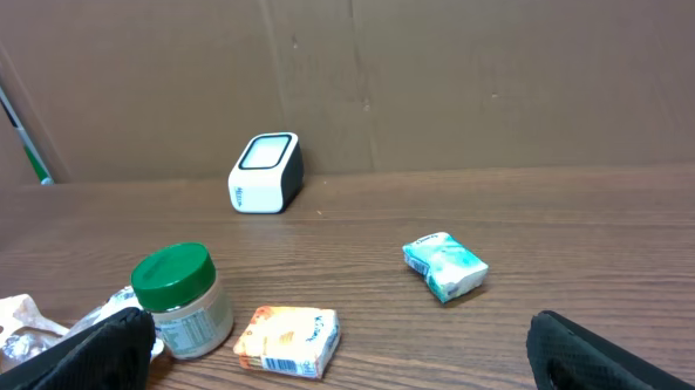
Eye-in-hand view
**Question:** Is the spot at pixel (x=617, y=280) more than 70 cm from where the picture was taken?
**Answer:** no

**Question:** I want to know how far the spot at pixel (x=634, y=342) is from the camera. [centimetres]
**Answer:** It's roughly 28.8 cm from the lens.

**Question:** For the log: distance between the spot at pixel (x=226, y=80) and the spot at pixel (x=327, y=48)? [centimetres]
**Answer:** Looks like 19.9 cm.

**Question:** Tell me the distance between the spot at pixel (x=563, y=377) and the spot at pixel (x=617, y=280). [centimetres]
**Answer:** About 33.3 cm, straight-line.

**Question:** Would the spot at pixel (x=632, y=83) be farther from the viewpoint than the spot at pixel (x=226, y=80)?
**Answer:** no

**Question:** Compared with the spot at pixel (x=563, y=377), is the spot at pixel (x=327, y=48) farther from the camera?
**Answer:** yes

